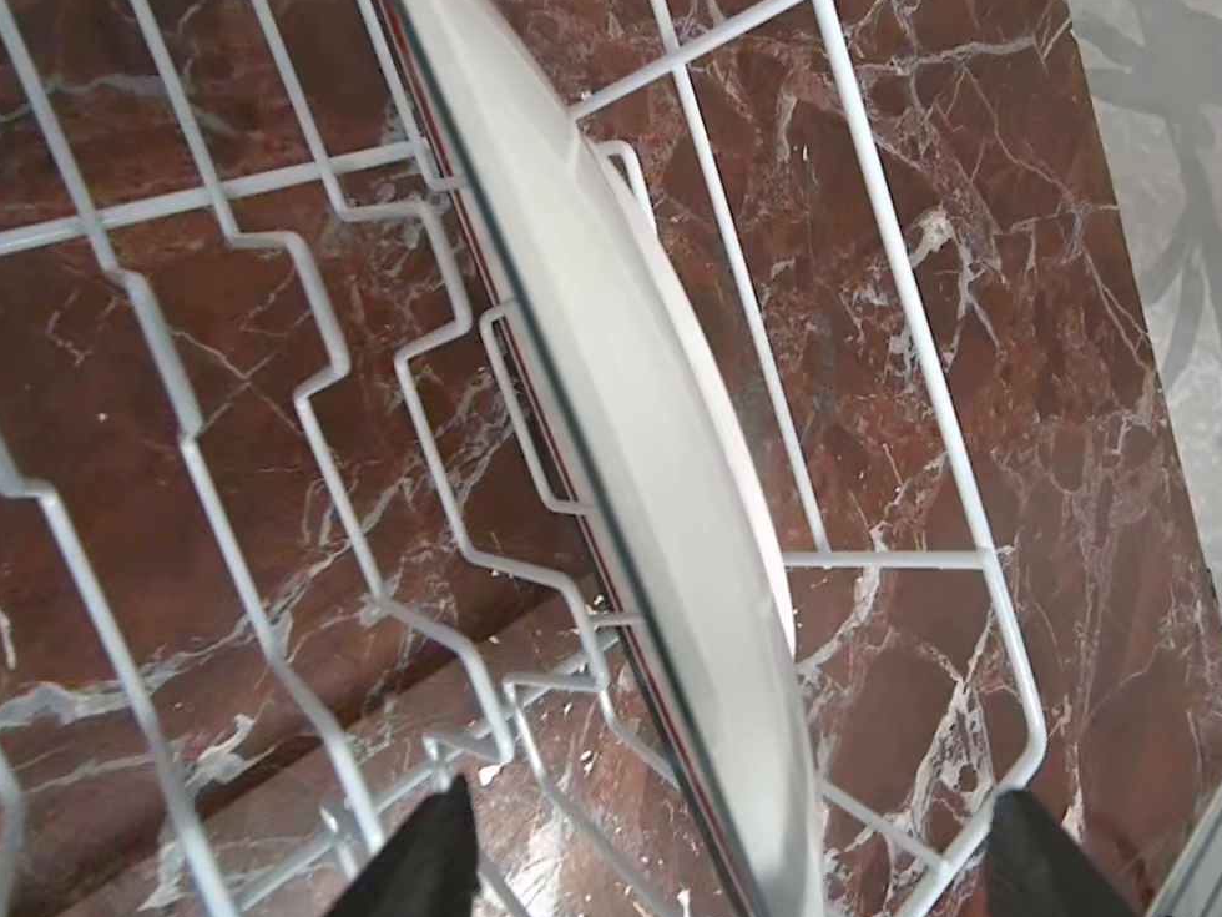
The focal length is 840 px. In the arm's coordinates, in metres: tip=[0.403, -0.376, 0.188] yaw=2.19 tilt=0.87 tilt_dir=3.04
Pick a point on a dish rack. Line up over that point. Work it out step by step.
Dish rack: at (496, 740)
Where the gripper would land: (722, 846)
Gap right in the image ≈ 0.047 m (measured parallel to the ground, though from here the point appears left of the landing spot)
Gap up in the image ≈ -0.030 m (measured parallel to the ground, though from here the point appears above the landing spot)
Image right, in the arm's axes = (cos(yaw), sin(yaw)) = (cos(2.19), sin(2.19)) = (-0.580, 0.814)
Image up, in the arm's axes = (-sin(yaw), cos(yaw)) = (-0.814, -0.580)
Move = gap right · image right + gap up · image up = 0.047 · (-0.580, 0.814) + (-0.030) · (-0.814, -0.580) = (-0.003, 0.056) m
Goal = tip + move = (0.403, -0.376) + (-0.003, 0.056) = (0.400, -0.320) m
Length of the move = √((-0.003)² + 0.056²) = 0.056 m
Lined up already (within 0.02 m)? 0.056 ≥ 0.02, so no
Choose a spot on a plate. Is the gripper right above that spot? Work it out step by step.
Plate: at (504, 136)
Where the gripper would land: (722, 846)
Gap right in the image ≈ -0.029 m
Gap up in the image ≈ 0.071 m
Image right, in the arm's axes = (cos(yaw), sin(yaw)) = (cos(2.19), sin(2.19)) = (-0.580, 0.814)
Image up, in the arm's axes = (-sin(yaw), cos(yaw)) = (-0.814, -0.580)
Move = gap right · image right + gap up · image up = -0.029 · (-0.580, 0.814) + 0.071 · (-0.814, -0.580) = (-0.041, -0.065) m
Goal = tip + move = (0.403, -0.376) + (-0.041, -0.065) = (0.362, -0.441) m
Length of the move = √((-0.041)² + (-0.065)²) = 0.077 m
Lined up (within 0.02 m)? 0.077 ≥ 0.02, so no
